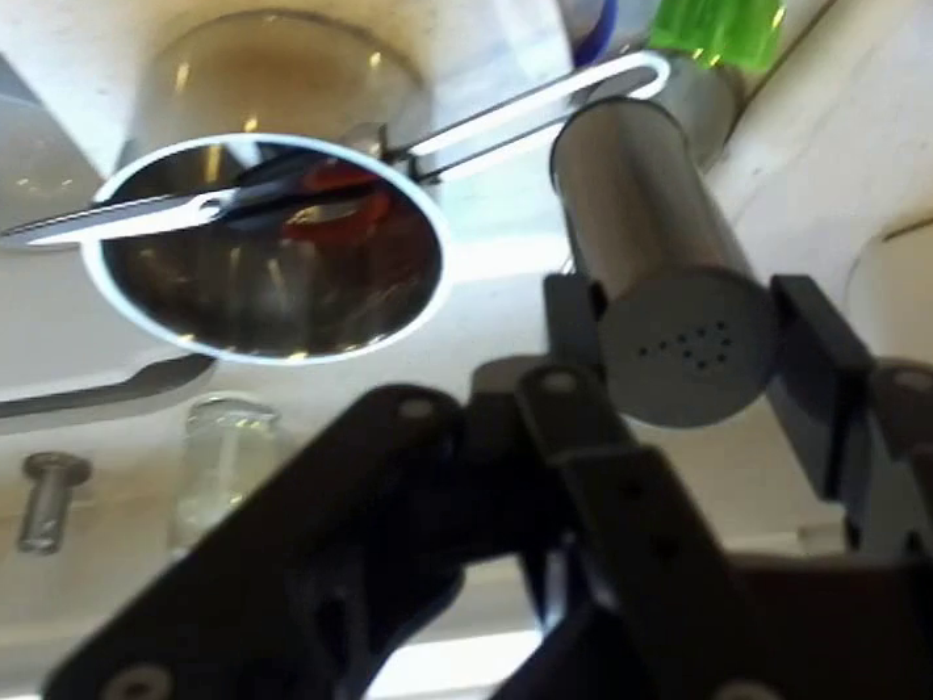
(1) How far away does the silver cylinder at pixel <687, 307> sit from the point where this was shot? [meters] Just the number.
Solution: 0.154
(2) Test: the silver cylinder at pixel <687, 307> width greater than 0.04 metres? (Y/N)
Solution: N
